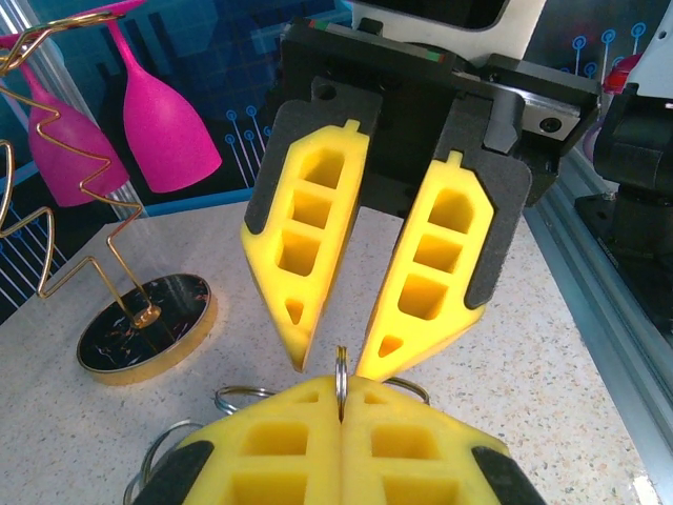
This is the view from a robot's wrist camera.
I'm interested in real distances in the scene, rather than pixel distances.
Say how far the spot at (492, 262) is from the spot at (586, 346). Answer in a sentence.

distance from the spot at (492, 262) to the spot at (586, 346) is roughly 28.4 cm

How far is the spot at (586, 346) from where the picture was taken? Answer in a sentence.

Measured from the camera, the spot at (586, 346) is 32.4 cm away.

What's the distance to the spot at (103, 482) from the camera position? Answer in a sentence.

The spot at (103, 482) has a depth from the camera of 32.7 cm.

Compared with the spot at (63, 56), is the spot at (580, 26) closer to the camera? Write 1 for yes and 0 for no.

1

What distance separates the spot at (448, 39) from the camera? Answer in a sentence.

The spot at (448, 39) has a depth from the camera of 12.5 cm.

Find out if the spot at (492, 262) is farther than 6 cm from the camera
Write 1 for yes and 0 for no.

1

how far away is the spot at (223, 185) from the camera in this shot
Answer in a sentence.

Measured from the camera, the spot at (223, 185) is 77.0 cm away.

